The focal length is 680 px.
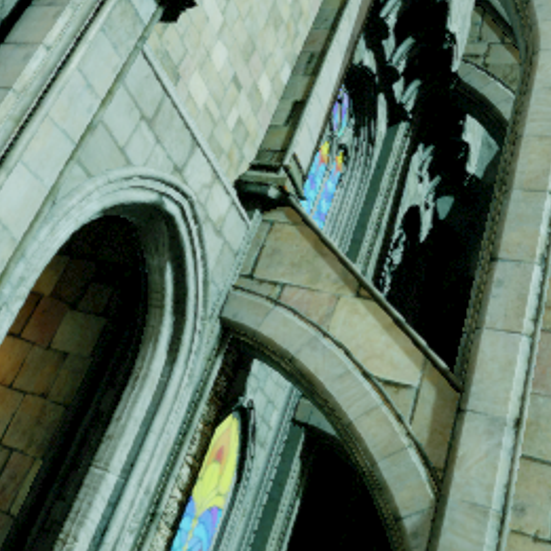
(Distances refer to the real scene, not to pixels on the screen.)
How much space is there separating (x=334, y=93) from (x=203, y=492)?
733 centimetres

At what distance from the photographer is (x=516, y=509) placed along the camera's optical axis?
6.63 metres

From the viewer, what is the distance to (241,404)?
10661mm

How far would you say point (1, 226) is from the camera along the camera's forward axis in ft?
16.2

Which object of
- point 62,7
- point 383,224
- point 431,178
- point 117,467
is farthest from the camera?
point 431,178

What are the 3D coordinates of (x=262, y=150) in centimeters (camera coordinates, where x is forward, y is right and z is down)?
(977, -21, -186)

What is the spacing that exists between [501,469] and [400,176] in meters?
8.85

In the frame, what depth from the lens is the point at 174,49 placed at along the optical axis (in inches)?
296

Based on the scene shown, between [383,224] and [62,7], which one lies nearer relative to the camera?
[62,7]

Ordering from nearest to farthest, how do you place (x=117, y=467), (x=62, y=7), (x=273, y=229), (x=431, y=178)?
(x=62, y=7)
(x=117, y=467)
(x=273, y=229)
(x=431, y=178)

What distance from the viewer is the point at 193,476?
8.27 metres

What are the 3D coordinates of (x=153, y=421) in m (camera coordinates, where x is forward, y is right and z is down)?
(7.79, -1.41, 1.61)

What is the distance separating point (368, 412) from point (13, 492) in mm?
4948

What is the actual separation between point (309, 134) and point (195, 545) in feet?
22.5

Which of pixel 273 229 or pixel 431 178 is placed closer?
pixel 273 229

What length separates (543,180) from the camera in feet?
26.5

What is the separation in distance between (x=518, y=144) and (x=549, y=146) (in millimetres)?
365

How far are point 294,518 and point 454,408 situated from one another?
5.37 m

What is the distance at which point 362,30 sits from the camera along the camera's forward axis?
448 inches

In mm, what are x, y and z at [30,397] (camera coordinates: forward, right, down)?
(9748, -3553, 1721)

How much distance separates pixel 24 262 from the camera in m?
5.37

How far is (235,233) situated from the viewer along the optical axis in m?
8.74

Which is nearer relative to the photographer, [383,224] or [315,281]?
[315,281]
